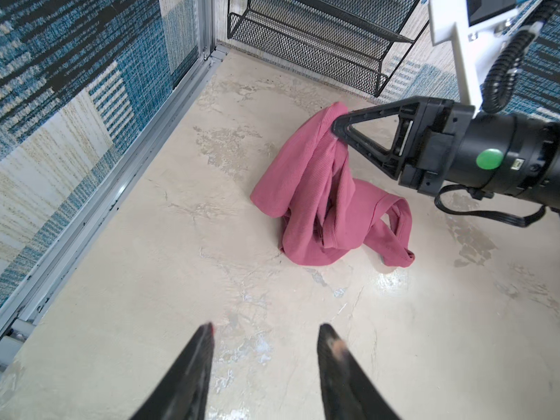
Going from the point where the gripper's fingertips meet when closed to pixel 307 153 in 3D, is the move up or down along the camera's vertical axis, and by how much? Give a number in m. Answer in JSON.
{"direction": "up", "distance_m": 0.108}

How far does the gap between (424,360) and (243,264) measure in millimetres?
293

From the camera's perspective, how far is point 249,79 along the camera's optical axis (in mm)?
543

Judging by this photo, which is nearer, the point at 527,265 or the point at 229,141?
the point at 229,141

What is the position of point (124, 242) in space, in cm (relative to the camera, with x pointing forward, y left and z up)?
(32.9, 22.7, -4.4)

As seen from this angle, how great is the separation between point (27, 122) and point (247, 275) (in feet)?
1.063

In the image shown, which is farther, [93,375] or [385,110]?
[93,375]

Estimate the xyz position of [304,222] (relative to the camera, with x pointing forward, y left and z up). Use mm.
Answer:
(301, -30, -14)

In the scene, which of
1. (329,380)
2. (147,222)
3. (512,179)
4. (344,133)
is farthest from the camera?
(147,222)

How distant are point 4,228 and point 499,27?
1.754ft

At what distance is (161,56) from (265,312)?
19.43 inches

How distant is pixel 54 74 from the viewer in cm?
26.5

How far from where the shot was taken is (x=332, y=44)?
20.79 inches

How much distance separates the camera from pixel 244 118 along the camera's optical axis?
1.594ft

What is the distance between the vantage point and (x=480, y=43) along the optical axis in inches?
7.48

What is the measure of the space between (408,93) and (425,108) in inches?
19.33

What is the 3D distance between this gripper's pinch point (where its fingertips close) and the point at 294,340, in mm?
264

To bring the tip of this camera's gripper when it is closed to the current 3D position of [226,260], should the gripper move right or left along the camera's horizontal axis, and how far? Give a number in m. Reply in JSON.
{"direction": "left", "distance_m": 0.076}

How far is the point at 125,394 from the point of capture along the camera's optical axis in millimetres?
264

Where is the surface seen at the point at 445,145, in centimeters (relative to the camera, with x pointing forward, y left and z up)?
(18.5, -12.4, 4.6)

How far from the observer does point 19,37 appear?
219mm

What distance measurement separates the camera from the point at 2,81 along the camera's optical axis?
21.9 cm

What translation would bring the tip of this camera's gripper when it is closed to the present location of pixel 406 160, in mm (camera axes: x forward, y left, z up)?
(118, -117, 89)

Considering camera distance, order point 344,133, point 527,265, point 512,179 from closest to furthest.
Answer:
point 512,179 → point 344,133 → point 527,265

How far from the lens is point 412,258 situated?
0.385m

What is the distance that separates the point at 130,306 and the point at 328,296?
0.276m

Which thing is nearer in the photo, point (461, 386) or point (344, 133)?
point (344, 133)
